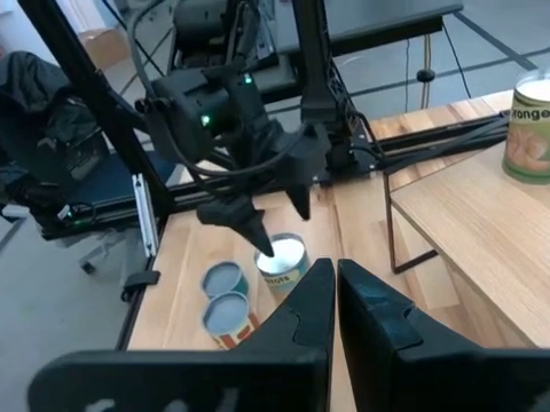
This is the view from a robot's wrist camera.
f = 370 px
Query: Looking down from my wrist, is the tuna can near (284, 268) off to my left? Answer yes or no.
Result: yes
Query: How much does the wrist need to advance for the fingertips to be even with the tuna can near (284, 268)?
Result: 304 mm
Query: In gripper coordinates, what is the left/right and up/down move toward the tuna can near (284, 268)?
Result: left: 32 mm, then down: 174 mm
